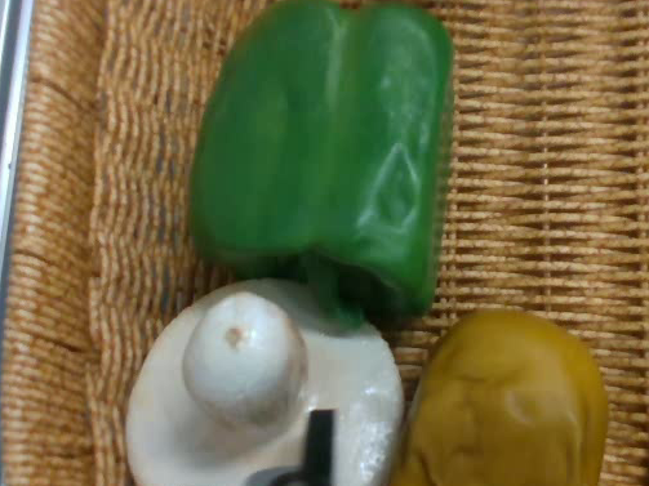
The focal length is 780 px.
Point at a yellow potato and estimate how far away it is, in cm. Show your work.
Location: (503, 426)
Edges: (409, 410), (600, 468)
Size in the image = √((600 - 409)² + (468 - 410)²) = 200 px
True size ≈ 4.5 cm
Depth = focal length × true size / size in the image = 780 × 4.5 / 200 = 17.6 cm
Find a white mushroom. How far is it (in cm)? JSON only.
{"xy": [263, 395], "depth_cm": 16.9}
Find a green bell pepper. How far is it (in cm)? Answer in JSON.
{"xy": [329, 143], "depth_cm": 19.1}
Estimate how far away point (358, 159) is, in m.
0.19
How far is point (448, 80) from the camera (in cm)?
20.3
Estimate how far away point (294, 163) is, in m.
0.19
